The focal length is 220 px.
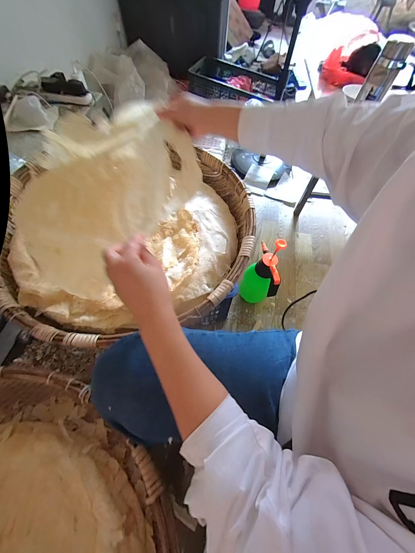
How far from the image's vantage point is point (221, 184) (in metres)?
0.73

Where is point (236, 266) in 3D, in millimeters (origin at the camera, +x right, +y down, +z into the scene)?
(67, -22, 500)

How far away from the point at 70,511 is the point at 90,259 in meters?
0.44

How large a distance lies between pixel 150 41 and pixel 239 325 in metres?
2.02

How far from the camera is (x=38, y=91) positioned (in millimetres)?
832

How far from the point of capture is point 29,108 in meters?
0.74

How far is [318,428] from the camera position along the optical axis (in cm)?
23.5

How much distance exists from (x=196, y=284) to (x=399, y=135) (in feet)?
1.36

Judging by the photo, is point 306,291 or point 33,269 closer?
point 33,269

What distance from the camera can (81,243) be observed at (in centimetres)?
42.1

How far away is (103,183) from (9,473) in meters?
0.57

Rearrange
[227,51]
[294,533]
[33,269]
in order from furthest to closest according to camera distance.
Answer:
[227,51] > [33,269] > [294,533]

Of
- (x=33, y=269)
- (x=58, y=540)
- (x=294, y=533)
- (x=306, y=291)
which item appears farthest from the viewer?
(x=306, y=291)

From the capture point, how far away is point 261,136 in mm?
382

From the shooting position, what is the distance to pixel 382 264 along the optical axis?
0.19 meters

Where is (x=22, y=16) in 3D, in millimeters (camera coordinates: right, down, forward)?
(-877, -1231, 1020)

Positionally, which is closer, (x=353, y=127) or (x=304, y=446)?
(x=304, y=446)

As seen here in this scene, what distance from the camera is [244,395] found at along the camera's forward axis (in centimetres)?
34.0

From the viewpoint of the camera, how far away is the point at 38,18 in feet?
3.38

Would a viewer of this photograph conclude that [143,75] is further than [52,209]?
Yes

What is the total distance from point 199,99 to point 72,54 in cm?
138.5

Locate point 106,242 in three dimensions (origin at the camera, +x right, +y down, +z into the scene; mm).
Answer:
(-183, -62, 389)

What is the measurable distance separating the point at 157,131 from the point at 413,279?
50.3cm
